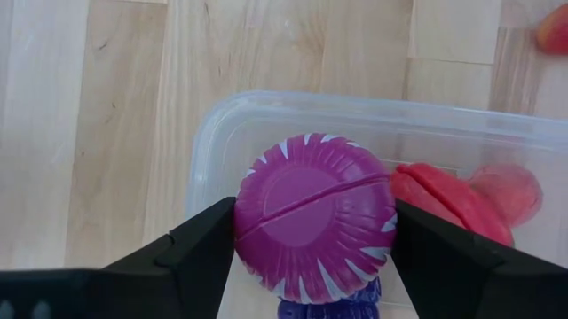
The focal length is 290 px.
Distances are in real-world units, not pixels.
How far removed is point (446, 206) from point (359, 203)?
0.057 m

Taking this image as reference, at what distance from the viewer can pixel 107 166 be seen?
0.558 ft

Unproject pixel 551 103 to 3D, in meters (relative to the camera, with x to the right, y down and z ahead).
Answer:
(0.145, -0.032, 0.155)

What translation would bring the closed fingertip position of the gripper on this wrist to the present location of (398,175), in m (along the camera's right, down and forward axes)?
(0.041, -0.013, 0.021)

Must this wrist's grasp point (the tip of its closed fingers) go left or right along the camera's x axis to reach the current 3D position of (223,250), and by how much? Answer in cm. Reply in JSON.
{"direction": "left", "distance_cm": 2.9}

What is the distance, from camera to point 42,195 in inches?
6.78

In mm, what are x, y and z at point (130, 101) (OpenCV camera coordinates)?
(-92, -36, 169)

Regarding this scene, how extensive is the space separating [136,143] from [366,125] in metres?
0.134

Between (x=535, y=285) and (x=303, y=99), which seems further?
(x=303, y=99)

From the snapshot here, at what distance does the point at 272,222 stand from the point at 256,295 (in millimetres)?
99

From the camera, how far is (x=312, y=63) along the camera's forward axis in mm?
162

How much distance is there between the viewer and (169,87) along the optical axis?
168 millimetres

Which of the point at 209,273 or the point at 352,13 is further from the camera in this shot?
the point at 352,13

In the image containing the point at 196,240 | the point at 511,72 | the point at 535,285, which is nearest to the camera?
the point at 535,285

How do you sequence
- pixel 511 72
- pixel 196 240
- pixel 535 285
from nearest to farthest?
pixel 535 285 → pixel 196 240 → pixel 511 72

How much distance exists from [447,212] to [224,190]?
113mm

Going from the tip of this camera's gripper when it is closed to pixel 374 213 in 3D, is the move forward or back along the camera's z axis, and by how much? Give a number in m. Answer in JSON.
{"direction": "back", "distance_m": 0.026}

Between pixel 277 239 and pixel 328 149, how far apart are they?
0.105 ft

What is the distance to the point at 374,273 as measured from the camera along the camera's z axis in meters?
0.084

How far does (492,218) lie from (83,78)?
0.739 ft

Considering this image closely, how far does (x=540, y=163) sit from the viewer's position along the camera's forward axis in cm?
15.6

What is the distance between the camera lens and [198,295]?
0.230ft

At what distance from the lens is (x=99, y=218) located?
17.1 cm

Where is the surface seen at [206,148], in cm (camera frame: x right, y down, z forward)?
(-4.7, -0.8, 16.7)

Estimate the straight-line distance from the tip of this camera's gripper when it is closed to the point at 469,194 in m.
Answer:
0.068

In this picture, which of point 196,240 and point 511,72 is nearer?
point 196,240

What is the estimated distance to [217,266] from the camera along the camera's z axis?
0.083 m
